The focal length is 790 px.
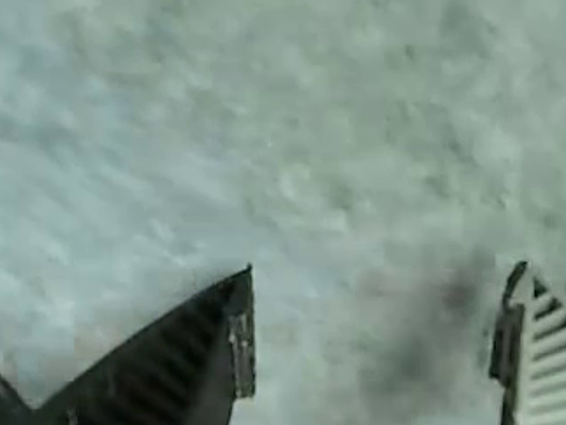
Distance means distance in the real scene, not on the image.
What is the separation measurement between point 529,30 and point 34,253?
0.082 meters

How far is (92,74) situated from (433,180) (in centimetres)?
5.4

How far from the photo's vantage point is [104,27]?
0.111m

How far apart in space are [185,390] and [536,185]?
0.065 metres

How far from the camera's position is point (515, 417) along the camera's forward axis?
0.092 meters

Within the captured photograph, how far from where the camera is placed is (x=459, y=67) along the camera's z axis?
122mm

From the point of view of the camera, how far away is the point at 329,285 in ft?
0.414

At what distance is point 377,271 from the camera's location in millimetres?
127

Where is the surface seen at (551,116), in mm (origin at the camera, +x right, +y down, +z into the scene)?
(43, -15, 126)

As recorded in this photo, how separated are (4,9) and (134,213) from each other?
34mm

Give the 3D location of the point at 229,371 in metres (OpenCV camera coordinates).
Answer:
(-0.008, 0.023, 0.116)

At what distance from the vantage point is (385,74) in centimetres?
12.0

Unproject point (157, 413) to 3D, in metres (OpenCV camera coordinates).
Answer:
(-0.015, 0.025, 0.099)

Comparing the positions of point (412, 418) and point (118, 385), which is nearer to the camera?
point (118, 385)

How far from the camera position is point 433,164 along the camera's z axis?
0.125 meters

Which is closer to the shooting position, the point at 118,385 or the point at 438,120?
the point at 118,385

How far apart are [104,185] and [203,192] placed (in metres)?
0.014

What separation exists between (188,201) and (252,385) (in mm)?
31

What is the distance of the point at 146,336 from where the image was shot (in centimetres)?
10.8

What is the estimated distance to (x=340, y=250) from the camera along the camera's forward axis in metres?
0.125
